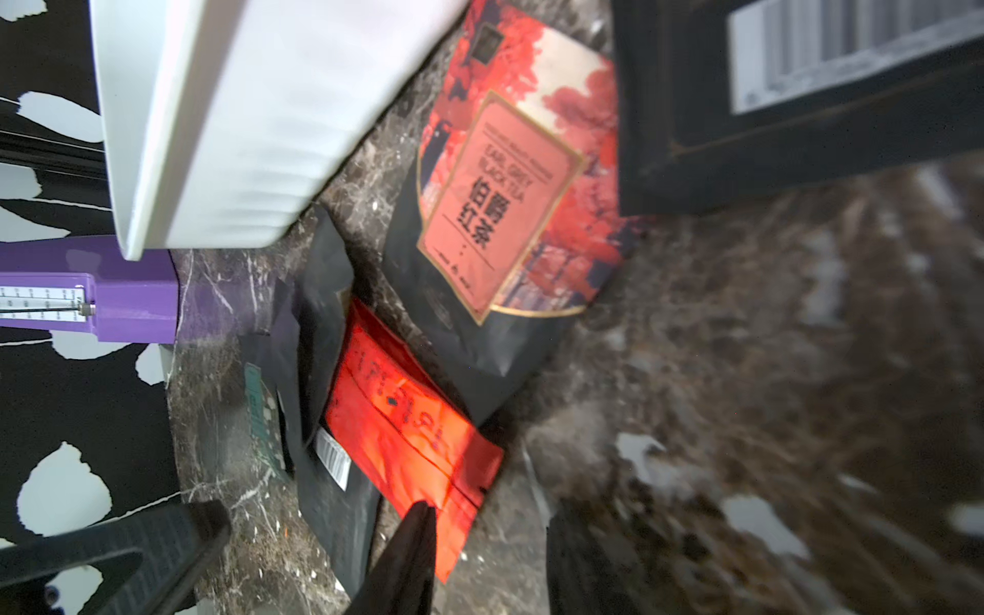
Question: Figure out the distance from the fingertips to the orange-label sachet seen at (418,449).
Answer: Roughly 3.1 cm

